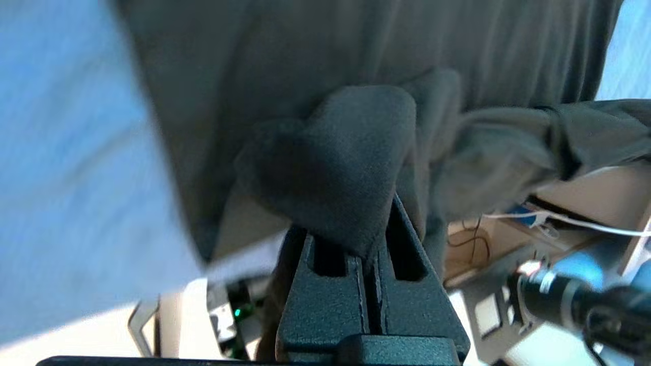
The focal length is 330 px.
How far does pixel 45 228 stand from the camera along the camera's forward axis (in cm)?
17.8

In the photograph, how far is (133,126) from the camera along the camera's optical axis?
0.592ft

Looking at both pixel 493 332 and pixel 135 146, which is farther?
pixel 493 332

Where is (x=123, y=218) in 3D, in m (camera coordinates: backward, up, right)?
(-0.195, -0.018, -0.120)

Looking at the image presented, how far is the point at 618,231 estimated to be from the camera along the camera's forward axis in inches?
40.10

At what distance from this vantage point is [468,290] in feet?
1.62

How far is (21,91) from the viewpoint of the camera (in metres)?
0.15

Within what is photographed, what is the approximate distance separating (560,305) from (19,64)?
2.000 feet

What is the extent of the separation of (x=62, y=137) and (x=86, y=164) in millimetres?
17

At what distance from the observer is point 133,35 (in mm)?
165

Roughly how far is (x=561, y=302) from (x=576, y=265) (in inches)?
30.13

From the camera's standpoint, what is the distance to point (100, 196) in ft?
0.61

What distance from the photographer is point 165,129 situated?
189mm

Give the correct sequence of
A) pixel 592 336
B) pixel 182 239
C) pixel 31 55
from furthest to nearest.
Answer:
pixel 592 336, pixel 182 239, pixel 31 55

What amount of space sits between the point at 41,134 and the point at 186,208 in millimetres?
83

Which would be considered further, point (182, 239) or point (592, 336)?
point (592, 336)

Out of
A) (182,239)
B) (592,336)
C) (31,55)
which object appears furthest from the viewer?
(592,336)

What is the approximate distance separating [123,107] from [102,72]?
18 mm

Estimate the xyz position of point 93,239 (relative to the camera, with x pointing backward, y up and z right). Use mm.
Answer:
(-191, -30, -135)

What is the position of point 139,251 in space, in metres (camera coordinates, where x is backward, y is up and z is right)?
(-0.208, -0.040, -0.118)

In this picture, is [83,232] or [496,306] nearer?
[83,232]

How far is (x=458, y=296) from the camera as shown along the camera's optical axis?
0.49 m

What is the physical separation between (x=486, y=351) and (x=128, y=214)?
0.56 metres
